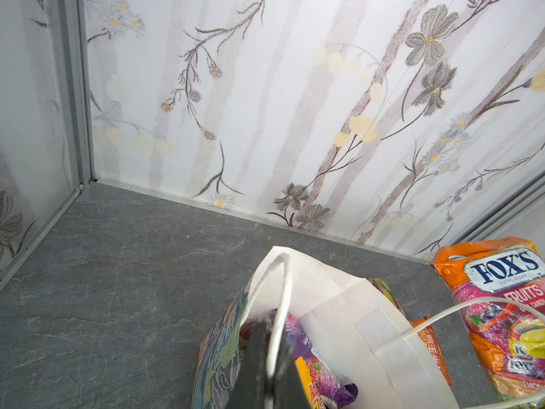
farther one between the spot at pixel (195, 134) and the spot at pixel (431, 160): the spot at pixel (431, 160)
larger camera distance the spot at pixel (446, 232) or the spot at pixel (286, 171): the spot at pixel (446, 232)
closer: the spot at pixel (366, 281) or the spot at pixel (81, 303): the spot at pixel (366, 281)
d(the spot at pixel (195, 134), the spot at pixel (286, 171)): 23.9 cm
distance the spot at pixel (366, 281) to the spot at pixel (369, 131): 42.3 cm
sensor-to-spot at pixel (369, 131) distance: 56.2 cm
